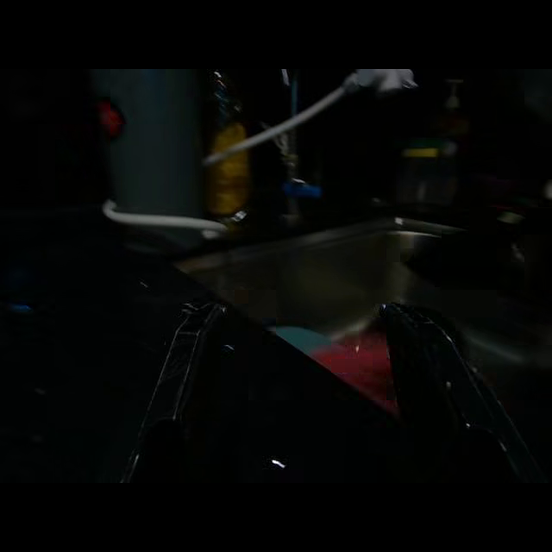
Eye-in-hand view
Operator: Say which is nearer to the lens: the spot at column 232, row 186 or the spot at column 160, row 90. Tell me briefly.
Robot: It looks like the spot at column 160, row 90 is nearer.
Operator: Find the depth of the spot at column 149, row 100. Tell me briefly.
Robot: Depth: 373 mm.
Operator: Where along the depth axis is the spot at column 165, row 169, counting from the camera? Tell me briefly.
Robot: Estimated at 405 mm.
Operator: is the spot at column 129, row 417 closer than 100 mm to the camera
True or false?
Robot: True.
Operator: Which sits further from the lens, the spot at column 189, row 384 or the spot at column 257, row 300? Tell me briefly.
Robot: Probably the spot at column 257, row 300.
